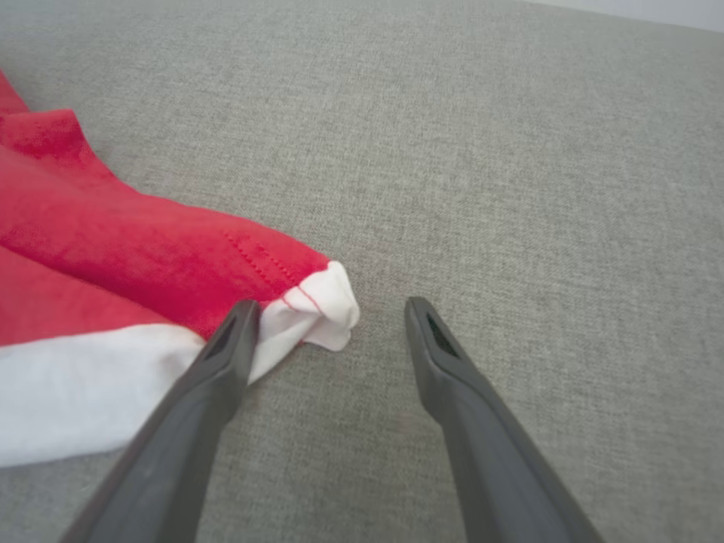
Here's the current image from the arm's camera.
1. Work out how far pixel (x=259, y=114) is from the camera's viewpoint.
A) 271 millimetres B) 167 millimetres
B
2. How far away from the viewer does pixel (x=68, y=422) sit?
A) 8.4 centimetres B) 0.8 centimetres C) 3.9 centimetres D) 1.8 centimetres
A
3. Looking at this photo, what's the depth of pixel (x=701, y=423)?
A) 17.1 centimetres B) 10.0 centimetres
B
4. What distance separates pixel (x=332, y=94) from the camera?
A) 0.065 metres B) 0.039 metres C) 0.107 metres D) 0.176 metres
D
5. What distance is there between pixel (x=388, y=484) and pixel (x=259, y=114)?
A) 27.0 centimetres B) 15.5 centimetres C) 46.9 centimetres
B
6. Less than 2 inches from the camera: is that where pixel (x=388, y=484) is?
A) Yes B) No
B
